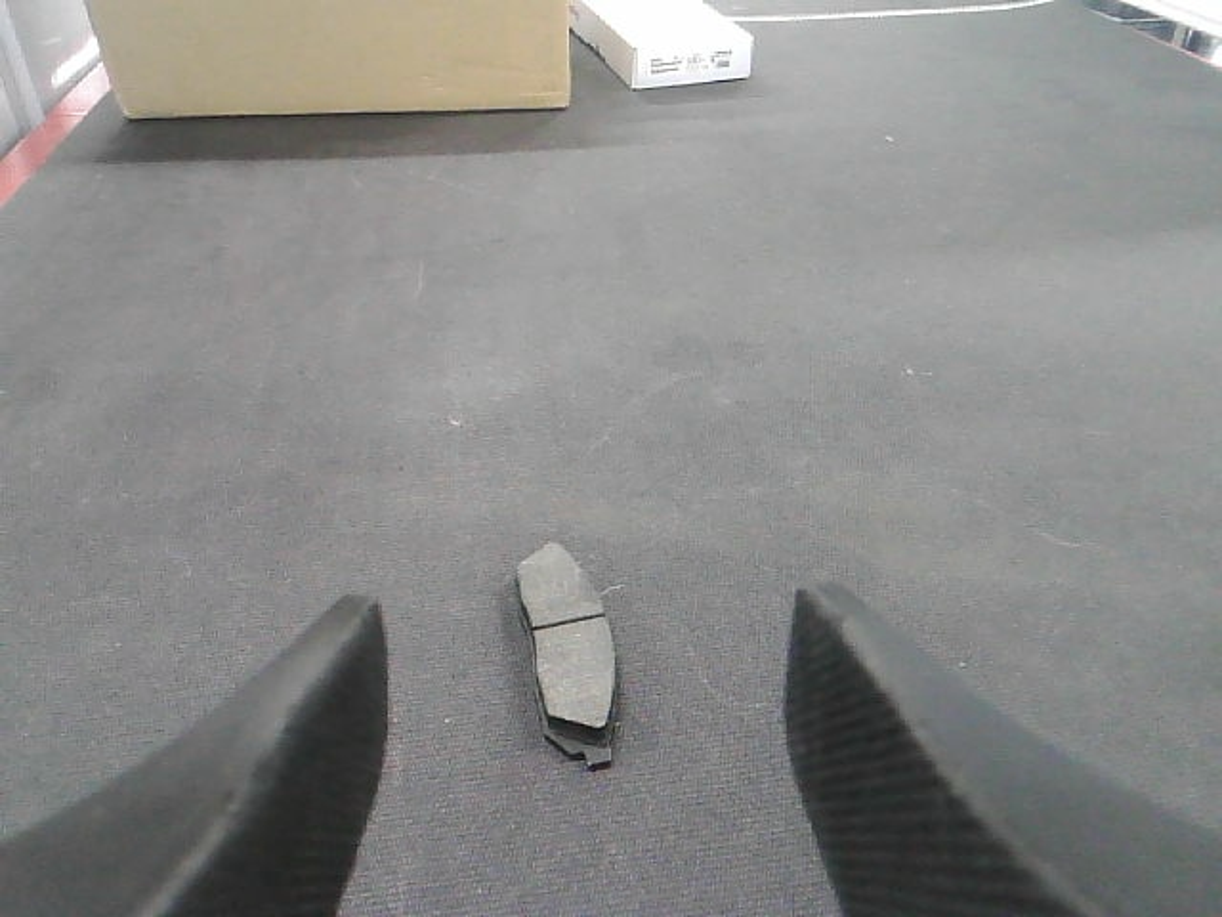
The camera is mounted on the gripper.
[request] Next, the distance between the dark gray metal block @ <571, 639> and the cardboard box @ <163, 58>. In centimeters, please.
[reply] approximately 79.4 centimeters
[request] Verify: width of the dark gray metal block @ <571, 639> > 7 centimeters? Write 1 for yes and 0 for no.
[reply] 0
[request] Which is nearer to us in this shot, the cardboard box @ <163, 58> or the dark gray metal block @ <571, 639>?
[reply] the dark gray metal block
